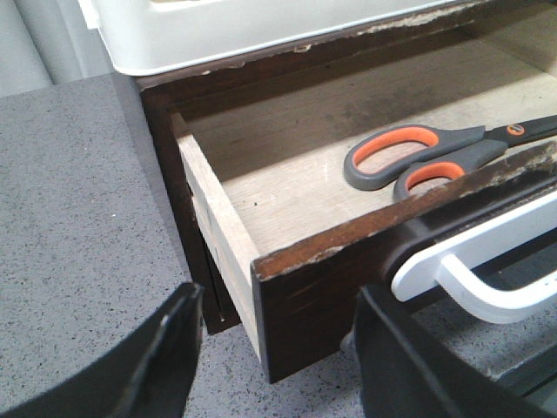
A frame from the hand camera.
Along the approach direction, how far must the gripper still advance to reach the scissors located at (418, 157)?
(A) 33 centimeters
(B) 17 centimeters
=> (B)
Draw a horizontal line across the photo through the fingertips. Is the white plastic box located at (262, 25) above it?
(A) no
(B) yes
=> (B)
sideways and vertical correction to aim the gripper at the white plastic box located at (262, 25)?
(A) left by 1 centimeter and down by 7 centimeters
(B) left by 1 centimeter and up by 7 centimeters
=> (B)
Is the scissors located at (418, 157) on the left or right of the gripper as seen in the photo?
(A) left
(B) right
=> (B)
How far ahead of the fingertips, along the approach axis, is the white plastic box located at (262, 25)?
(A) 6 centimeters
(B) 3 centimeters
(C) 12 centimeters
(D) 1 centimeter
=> (C)
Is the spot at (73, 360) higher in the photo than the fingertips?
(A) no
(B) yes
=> (A)
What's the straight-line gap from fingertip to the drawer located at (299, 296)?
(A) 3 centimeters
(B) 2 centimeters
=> (A)
